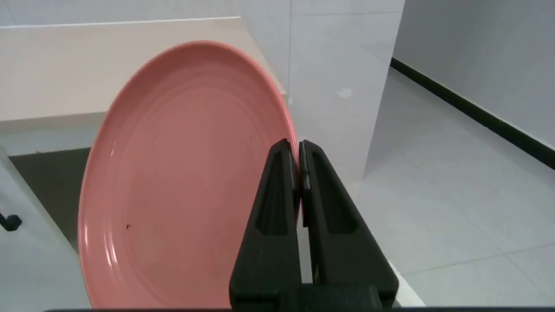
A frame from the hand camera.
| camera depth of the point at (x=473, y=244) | 107 cm |
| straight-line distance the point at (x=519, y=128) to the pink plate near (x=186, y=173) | 188 cm |
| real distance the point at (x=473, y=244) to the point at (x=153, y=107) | 126 cm |
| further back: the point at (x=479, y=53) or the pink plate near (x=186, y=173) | the point at (x=479, y=53) |
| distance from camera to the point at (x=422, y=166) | 138 cm |
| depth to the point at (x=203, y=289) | 16 cm |
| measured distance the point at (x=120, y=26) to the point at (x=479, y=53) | 177 cm |
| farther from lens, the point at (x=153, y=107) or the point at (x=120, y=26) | the point at (x=120, y=26) |
